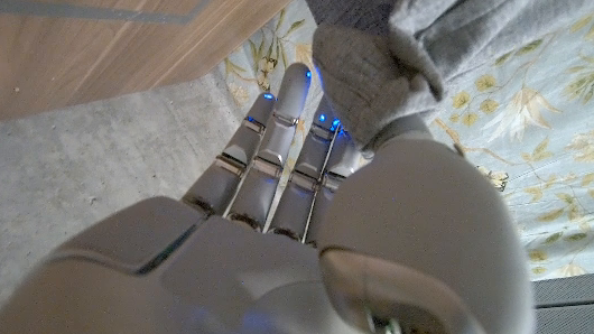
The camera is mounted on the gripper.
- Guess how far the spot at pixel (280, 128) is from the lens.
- 4.9in
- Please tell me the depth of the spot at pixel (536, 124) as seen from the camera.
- 19.2in
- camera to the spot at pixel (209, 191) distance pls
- 4.0in
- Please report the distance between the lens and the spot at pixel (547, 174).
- 20.2in
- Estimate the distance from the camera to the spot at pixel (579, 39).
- 16.7in
